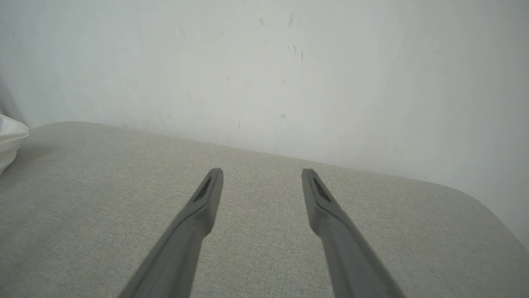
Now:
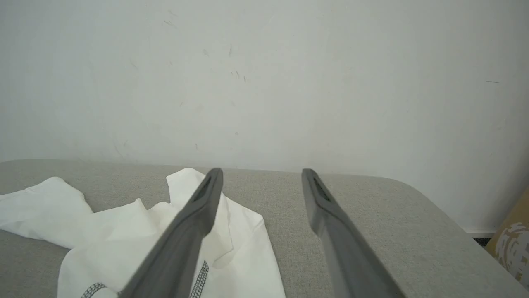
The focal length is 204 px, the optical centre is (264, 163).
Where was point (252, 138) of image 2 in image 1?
[299, 122]
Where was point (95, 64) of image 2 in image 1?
[145, 29]
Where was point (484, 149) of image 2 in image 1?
out of view
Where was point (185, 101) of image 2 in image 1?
[233, 76]
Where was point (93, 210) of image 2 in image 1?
[143, 189]
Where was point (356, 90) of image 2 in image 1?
[434, 80]
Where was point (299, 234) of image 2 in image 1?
hidden
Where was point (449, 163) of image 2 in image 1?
out of view
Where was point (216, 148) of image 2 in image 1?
[259, 129]
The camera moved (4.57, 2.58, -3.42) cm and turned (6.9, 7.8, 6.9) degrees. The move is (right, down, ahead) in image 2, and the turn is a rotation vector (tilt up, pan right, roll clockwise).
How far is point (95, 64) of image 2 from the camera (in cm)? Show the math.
Same point in image 1: (145, 29)
Lens distortion: too large to triangulate
Estimated depth ≈ 54.7 cm
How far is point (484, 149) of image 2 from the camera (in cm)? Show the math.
Same point in image 1: out of view, so can't triangulate
Estimated depth ≈ 55.9 cm
